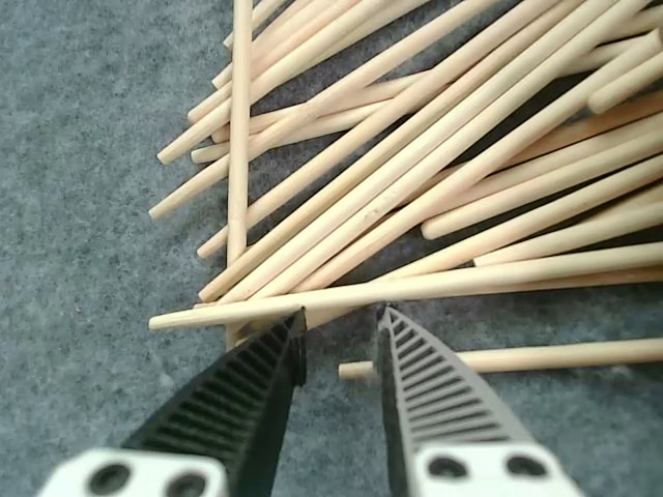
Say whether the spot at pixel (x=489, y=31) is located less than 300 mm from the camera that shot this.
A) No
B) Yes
B
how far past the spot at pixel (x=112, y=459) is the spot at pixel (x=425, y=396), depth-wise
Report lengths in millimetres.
22 mm
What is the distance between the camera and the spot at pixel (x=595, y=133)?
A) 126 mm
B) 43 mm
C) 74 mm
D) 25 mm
A
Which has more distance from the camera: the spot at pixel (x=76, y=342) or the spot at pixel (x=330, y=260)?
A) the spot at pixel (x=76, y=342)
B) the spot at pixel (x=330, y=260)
A
